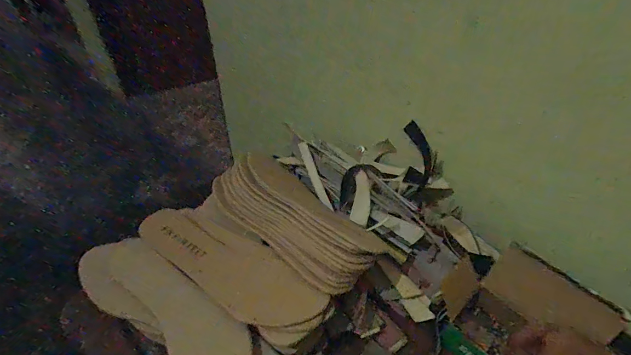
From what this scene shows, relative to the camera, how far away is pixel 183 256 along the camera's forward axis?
284mm

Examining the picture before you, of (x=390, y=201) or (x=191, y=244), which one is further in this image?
(x=390, y=201)

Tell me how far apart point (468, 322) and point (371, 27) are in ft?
1.38

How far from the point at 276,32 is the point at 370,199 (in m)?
0.25

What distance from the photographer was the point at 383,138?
0.55 m

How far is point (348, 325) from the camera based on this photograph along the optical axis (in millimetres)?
363

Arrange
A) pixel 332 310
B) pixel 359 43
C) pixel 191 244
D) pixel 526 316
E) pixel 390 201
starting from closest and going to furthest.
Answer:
pixel 191 244 < pixel 332 310 < pixel 526 316 < pixel 390 201 < pixel 359 43

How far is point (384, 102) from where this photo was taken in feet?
1.77

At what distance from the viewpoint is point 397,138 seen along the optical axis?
553mm

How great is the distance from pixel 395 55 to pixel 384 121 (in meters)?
0.10

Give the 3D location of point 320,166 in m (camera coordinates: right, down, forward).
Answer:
(0.008, -0.016, 0.497)

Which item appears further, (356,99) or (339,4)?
(356,99)

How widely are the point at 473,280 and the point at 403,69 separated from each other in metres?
0.33

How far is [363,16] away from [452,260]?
366 mm

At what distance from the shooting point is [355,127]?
0.54m

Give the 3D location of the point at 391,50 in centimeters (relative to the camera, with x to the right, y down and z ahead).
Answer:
(12.0, -20.1, 52.1)

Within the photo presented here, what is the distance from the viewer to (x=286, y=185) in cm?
44.9

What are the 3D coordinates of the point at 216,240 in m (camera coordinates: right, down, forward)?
(-0.093, 0.058, 0.308)

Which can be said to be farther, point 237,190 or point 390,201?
point 390,201

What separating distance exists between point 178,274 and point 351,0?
422 millimetres

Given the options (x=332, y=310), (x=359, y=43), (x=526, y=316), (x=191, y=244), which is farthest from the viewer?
(x=359, y=43)

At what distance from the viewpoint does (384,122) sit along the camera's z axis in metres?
0.55

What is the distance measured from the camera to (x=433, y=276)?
0.41 metres
